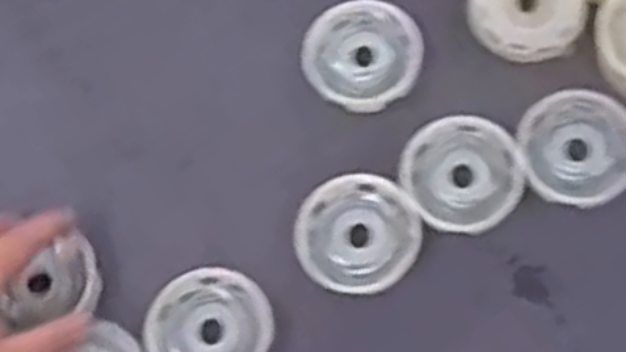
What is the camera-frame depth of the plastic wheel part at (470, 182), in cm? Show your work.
Opposite edges: (398, 177), (525, 177)
Actual span parallel to the image plane: about 6.8 cm
Span in pixels = 525 - 398 = 127 px
Focal length: about 1000 px
Distance = focal length * actual span / span in pixels = 1000 * 6.8 / 127 = 53.5 cm
